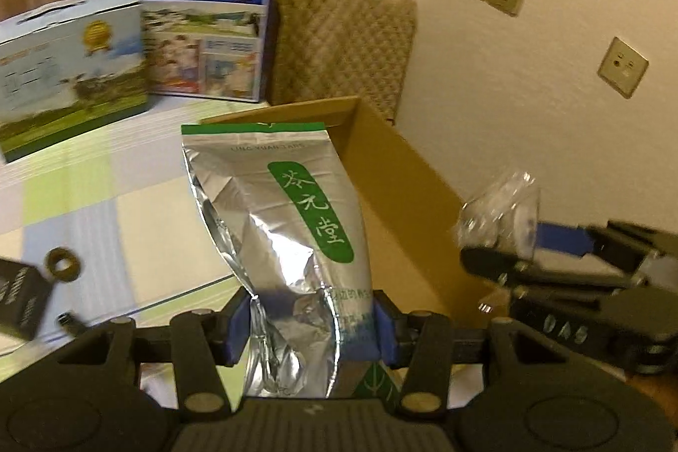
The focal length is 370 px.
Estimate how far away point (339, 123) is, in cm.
47.0
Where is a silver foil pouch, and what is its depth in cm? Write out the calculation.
Location: (274, 195)
Endpoints: (231, 267), (363, 233)
Size in the image = sqrt((363 - 231)^2 + (267 - 233)^2) = 136 px
Actual size ≈ 5.5 cm
Distance from the camera = focal length * actual size / size in the image = 370 * 5.5 / 136 = 15.0 cm
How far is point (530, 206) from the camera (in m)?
0.194
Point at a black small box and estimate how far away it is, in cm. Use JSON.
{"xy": [9, 307], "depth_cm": 27.3}
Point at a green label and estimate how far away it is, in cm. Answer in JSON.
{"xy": [294, 177], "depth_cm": 16.0}
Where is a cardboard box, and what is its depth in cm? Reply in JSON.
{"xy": [62, 69], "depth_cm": 42.2}
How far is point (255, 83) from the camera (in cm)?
60.9
